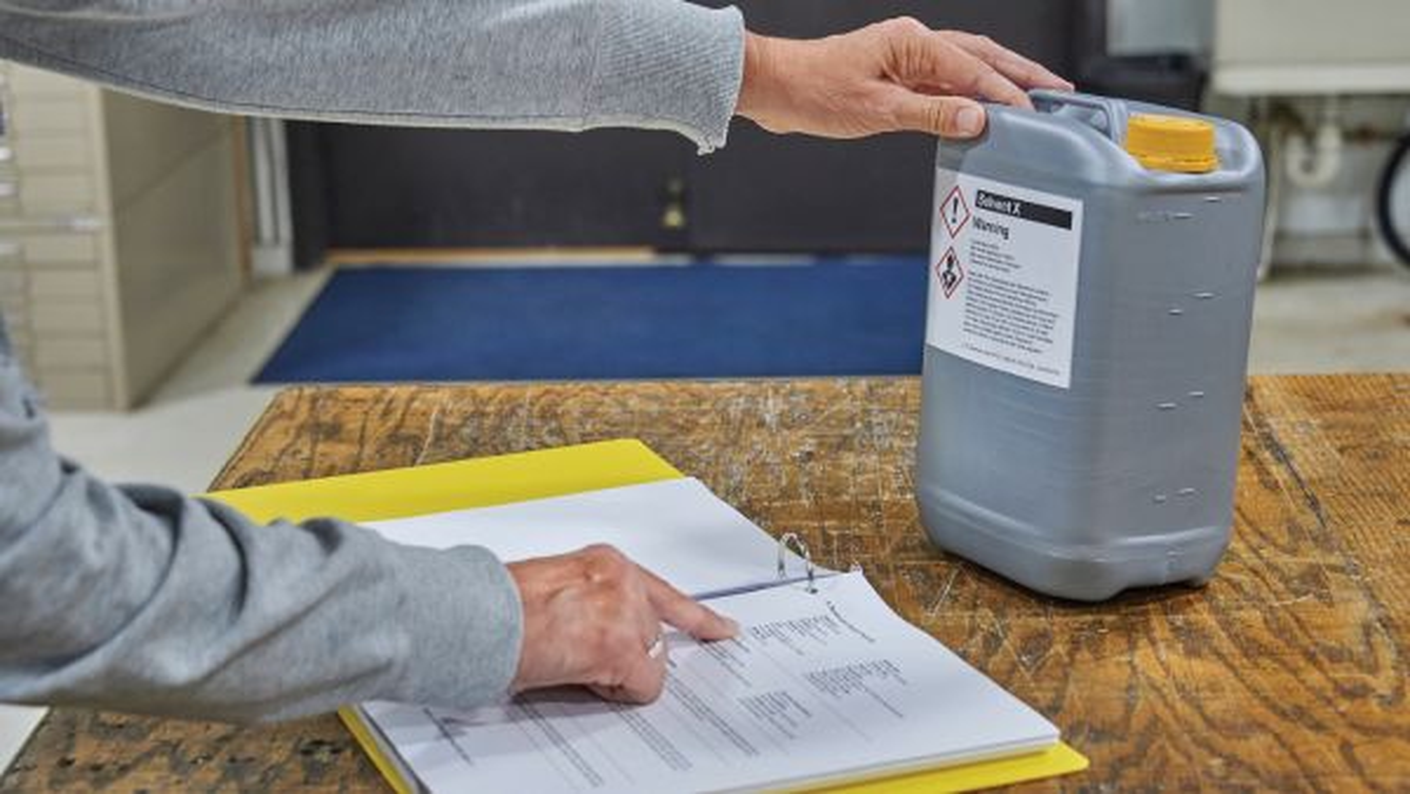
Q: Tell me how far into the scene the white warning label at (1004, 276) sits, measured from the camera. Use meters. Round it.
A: The white warning label at (1004, 276) sits about 1.6 m away.
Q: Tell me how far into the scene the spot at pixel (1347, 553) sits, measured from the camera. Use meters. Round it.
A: The spot at pixel (1347, 553) sits about 1.7 m away.
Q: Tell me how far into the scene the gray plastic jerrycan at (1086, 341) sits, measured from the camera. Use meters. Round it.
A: The gray plastic jerrycan at (1086, 341) sits about 1.6 m away.
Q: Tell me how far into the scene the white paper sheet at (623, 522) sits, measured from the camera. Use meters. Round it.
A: The white paper sheet at (623, 522) sits about 1.7 m away.
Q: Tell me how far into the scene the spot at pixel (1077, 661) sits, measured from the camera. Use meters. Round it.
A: The spot at pixel (1077, 661) sits about 1.6 m away.
